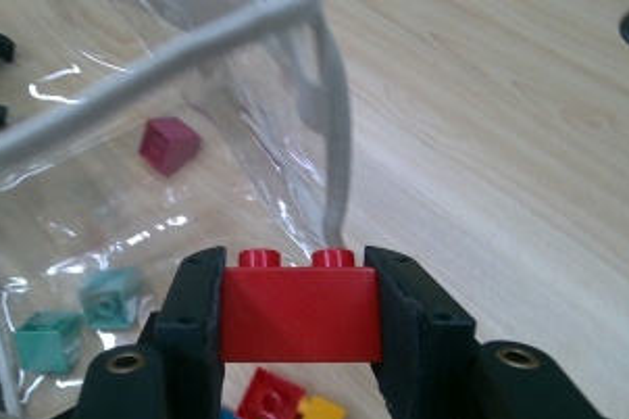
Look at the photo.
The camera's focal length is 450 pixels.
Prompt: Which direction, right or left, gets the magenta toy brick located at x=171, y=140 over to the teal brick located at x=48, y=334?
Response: Left

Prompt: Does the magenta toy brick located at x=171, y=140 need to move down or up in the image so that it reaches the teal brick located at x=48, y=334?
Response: Down

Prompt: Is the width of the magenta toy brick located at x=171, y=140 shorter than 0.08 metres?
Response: Yes

